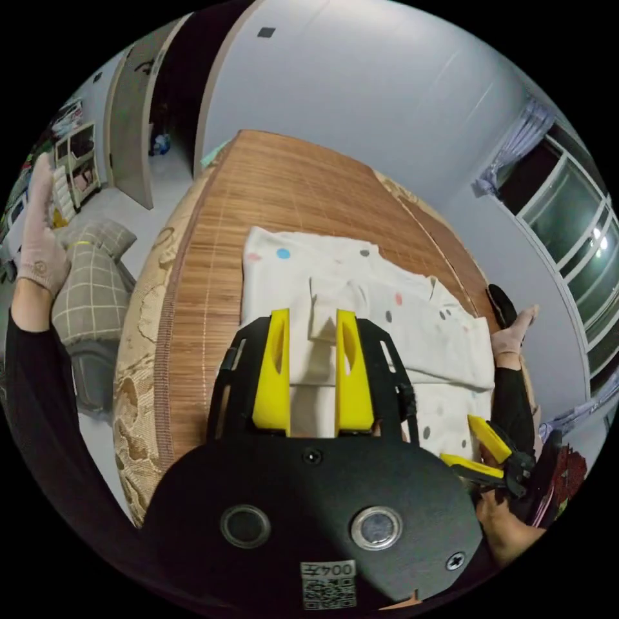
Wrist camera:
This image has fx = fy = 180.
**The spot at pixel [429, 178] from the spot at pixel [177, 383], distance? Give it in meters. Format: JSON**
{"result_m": 3.266}

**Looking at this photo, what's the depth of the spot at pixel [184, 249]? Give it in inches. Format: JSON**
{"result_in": 10.2}

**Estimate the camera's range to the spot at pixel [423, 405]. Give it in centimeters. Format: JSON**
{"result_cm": 29.2}

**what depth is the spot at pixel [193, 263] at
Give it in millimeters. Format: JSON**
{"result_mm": 253}

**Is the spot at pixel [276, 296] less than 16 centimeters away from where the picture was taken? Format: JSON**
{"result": false}

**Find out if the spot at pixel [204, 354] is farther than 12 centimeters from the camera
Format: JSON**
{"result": true}

